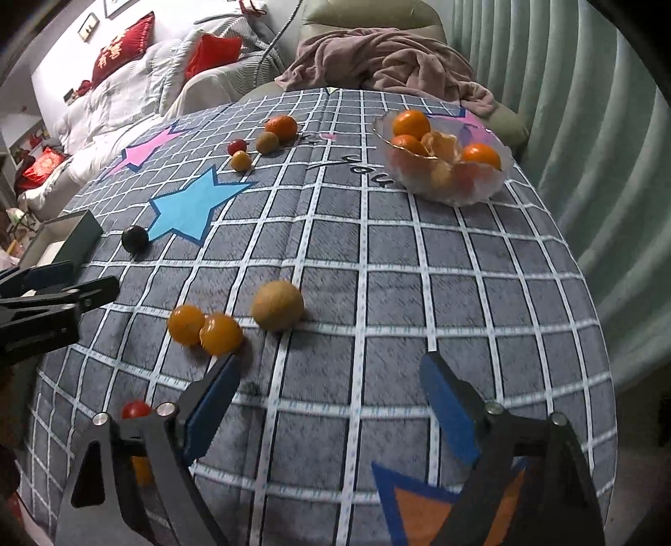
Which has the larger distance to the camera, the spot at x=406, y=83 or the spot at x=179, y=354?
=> the spot at x=406, y=83
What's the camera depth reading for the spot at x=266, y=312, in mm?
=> 124 millimeters
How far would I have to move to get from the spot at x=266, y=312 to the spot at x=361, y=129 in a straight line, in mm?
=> 278 millimeters
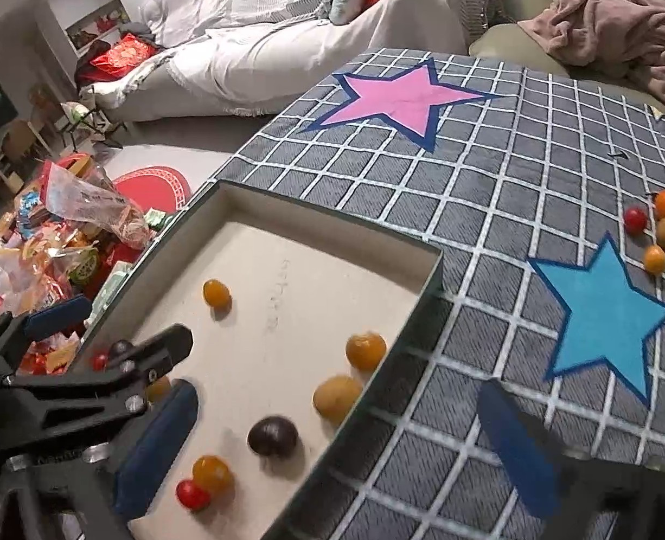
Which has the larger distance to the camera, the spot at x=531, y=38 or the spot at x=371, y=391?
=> the spot at x=531, y=38
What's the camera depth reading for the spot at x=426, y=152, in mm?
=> 292 millimeters
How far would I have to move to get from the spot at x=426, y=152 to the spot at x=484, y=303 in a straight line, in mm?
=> 163 millimeters
